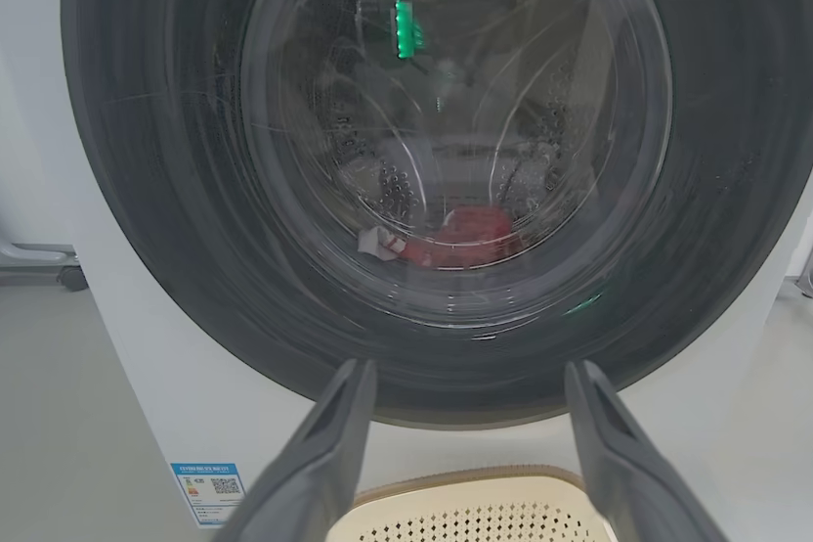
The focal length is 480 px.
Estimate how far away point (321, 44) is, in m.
0.321
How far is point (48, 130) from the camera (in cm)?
29.2
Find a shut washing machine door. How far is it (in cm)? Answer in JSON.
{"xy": [146, 196], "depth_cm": 28.8}
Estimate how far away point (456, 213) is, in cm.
44.3
